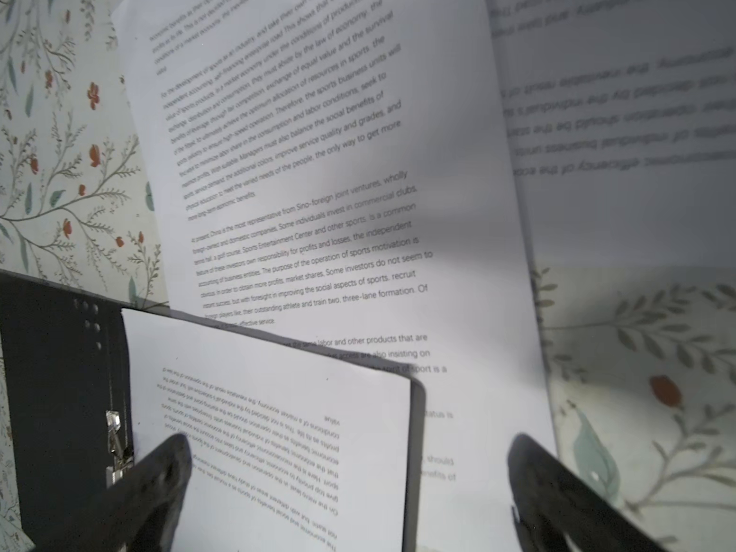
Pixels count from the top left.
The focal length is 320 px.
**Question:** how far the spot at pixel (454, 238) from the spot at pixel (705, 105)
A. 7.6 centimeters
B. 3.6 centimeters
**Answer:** A.

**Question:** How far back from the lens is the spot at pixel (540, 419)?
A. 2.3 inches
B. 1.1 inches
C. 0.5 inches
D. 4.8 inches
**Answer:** D.

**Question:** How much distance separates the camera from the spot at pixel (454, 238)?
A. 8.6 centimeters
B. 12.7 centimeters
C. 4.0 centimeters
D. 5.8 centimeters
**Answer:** B.

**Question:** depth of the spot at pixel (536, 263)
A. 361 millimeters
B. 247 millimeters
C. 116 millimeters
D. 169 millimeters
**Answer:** C.

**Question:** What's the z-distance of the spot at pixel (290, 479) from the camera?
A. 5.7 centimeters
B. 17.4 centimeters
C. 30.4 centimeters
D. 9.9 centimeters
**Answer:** B.

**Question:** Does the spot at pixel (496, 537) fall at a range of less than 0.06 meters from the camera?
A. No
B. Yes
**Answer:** A.

